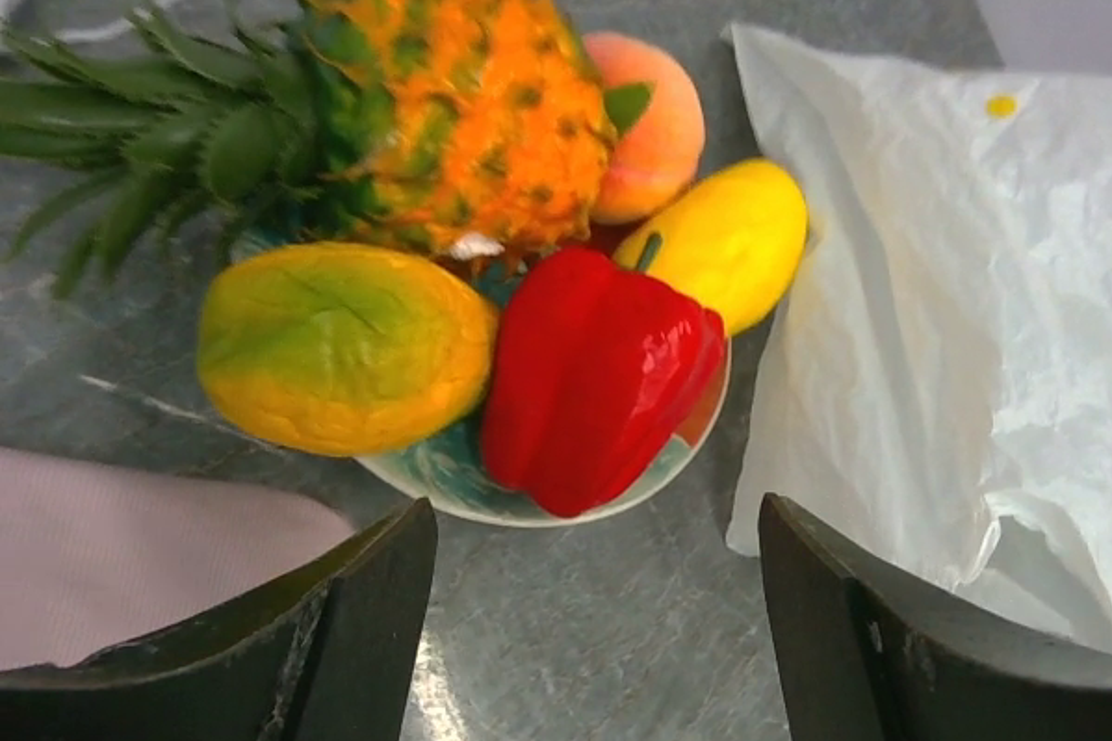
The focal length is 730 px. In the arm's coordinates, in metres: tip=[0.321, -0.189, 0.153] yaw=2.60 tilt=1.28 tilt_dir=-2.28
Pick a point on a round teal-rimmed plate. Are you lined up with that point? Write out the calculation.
Round teal-rimmed plate: pixel (446, 483)
Spot straight below the gripper: (409, 596)
Offset right in the image ≈ 0.003 m
Offset up in the image ≈ 0.036 m
Image right, in the arm's axes = (cos(yaw), sin(yaw)) = (cos(2.60), sin(2.60)) = (-0.857, 0.516)
Image up, in the arm's axes = (-sin(yaw), cos(yaw)) = (-0.516, -0.857)
Move = offset right · image right + offset up · image up = 0.003 · (-0.857, 0.516) + 0.036 · (-0.516, -0.857) = (-0.021, -0.029) m
Goal = tip + move = (0.321, -0.189) + (-0.021, -0.029) = (0.300, -0.218) m
Distance to move = √((-0.021)² + (-0.029)²) = 0.036 m
Lined up (within 0.02 m)? 0.036 ≥ 0.02, so no
